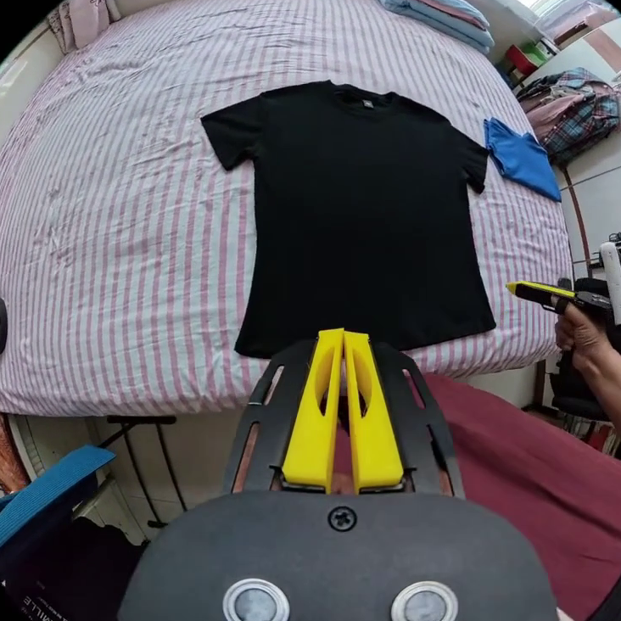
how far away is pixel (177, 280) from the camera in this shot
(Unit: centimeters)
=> about 45.0 cm
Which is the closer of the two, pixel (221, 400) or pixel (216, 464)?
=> pixel (221, 400)
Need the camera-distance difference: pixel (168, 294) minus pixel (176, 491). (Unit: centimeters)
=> about -52.6 cm
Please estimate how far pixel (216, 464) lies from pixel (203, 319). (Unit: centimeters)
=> about 99.3 cm
